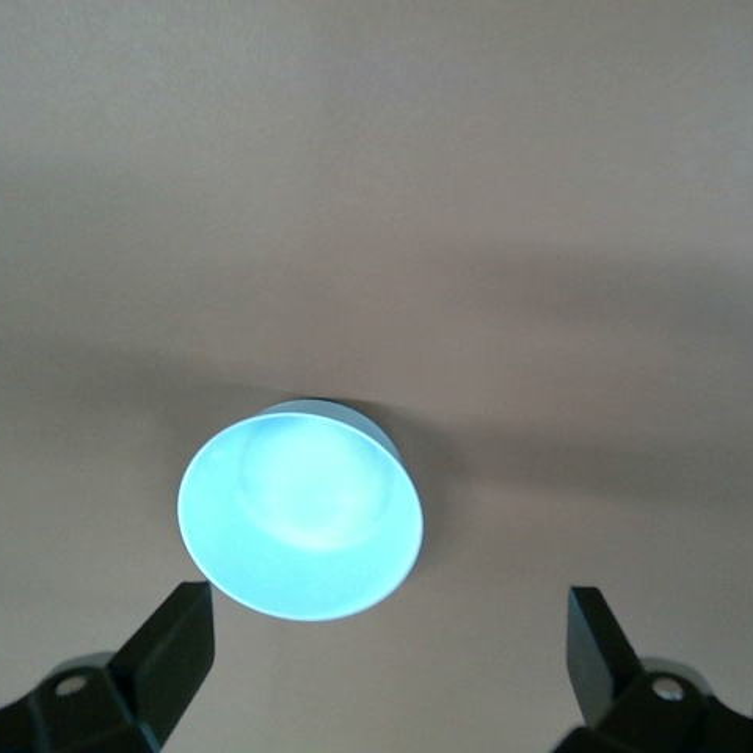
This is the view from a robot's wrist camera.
How much is the width of the light blue bowl @ x=300, y=509? Tell me briefly. Answer: The width of the light blue bowl @ x=300, y=509 is 4.5 inches.
